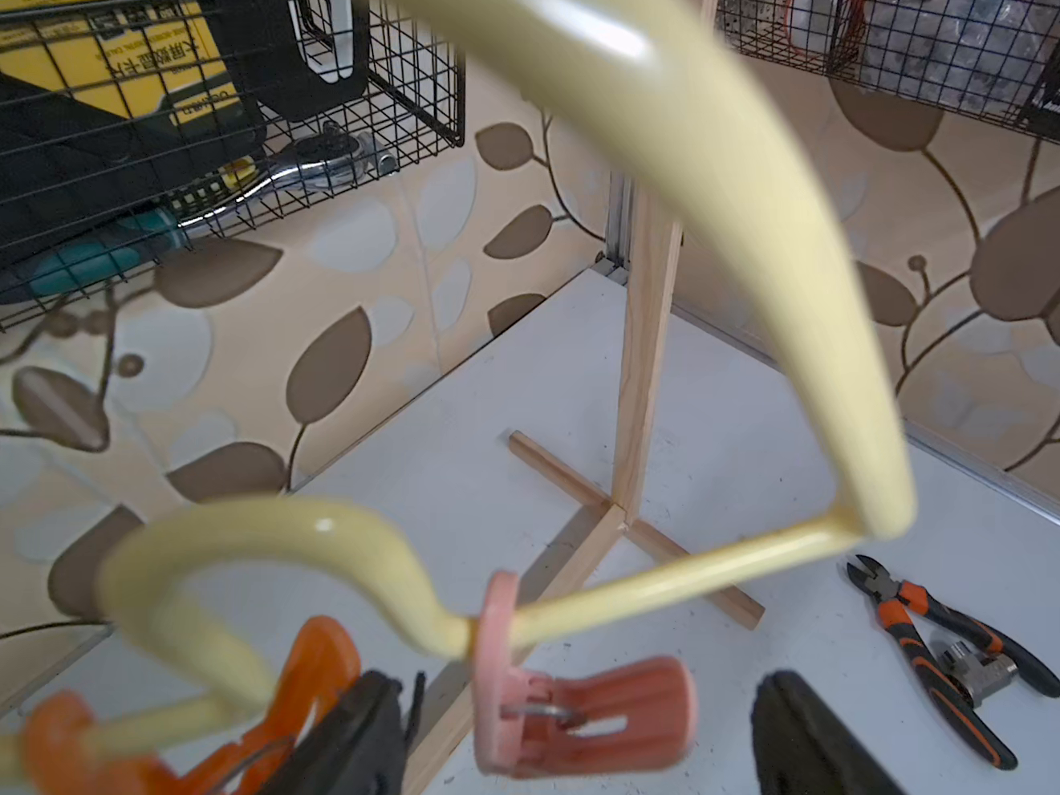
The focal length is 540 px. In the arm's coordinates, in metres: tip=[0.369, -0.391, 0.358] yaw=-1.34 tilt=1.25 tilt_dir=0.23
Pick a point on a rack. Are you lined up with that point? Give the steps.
Rack: pixel (966, 39)
Going straight down, the gripper lands: below the picture
Offset right in the picture ≈ 0.218 m
Offset up in the picture ≈ 0.320 m
Picture right, in the arm's axes = (cos(yaw), sin(yaw)) = (cos(-1.34), sin(-1.34)) = (0.229, -0.973)
Picture up, in the arm's axes = (-sin(yaw), cos(yaw)) = (0.973, 0.229)
Move = offset right × picture right + offset up × picture up = 0.218 × (0.229, -0.973) + 0.320 × (0.973, 0.229) = (0.361, -0.139) m
Target = tip + move = (0.369, -0.391) + (0.361, -0.139) = (0.730, -0.530) m
Length of the move = √(0.361² + (-0.139)²) = 0.387 m
Lined up (within 0.02 m)? 0.387 ≥ 0.02, so no
